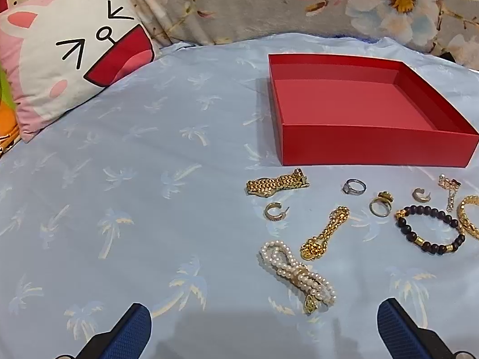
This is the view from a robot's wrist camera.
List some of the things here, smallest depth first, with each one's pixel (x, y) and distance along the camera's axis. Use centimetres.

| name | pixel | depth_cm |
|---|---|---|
| pearl necklace | [276, 254] | 20.7 |
| gold bracelet | [315, 247] | 21.4 |
| black bead bracelet | [406, 229] | 21.7 |
| gold ring | [417, 193] | 25.0 |
| gold pendant | [262, 187] | 25.4 |

